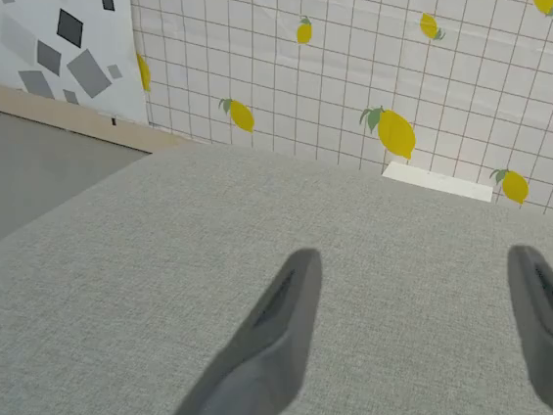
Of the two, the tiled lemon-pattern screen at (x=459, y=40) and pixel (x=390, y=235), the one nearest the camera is pixel (x=390, y=235).
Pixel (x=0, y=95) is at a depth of 134.2 cm.
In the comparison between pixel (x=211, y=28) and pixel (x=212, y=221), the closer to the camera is pixel (x=212, y=221).
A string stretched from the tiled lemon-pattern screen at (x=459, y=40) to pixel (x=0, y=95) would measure 111.2 cm.
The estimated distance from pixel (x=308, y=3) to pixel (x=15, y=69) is 76.0 cm.
